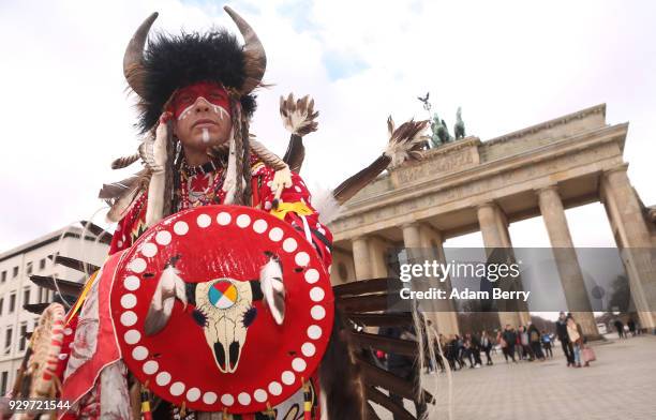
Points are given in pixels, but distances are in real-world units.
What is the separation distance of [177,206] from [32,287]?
42428 millimetres

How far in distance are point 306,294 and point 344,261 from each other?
3630 centimetres

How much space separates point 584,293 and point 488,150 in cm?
1027

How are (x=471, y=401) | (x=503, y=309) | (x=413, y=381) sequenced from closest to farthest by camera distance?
(x=413, y=381)
(x=503, y=309)
(x=471, y=401)

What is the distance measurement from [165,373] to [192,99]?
4.07 ft

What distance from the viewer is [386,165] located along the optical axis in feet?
7.43

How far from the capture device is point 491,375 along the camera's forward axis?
44.6 feet

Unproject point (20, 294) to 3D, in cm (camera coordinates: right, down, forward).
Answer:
(-2366, 648, 3559)

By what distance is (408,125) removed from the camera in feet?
7.56

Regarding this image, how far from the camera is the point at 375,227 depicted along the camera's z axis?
3203 cm

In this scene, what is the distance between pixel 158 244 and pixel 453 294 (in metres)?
1.71

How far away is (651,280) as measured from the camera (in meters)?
24.0

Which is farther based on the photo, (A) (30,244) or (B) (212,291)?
(A) (30,244)

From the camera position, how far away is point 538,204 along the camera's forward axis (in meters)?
30.8

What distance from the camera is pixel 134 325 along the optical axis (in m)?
1.22

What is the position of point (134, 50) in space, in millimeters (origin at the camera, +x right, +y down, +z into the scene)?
(-852, -701, 2033)

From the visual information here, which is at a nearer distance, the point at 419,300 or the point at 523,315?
the point at 419,300

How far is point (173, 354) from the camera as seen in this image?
4.09ft

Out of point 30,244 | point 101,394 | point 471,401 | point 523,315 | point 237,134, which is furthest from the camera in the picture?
point 30,244

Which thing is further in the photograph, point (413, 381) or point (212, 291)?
point (413, 381)

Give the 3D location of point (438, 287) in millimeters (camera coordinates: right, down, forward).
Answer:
(560, 392, 2330)

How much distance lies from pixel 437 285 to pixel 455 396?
299 inches

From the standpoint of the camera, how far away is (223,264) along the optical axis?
50.8 inches
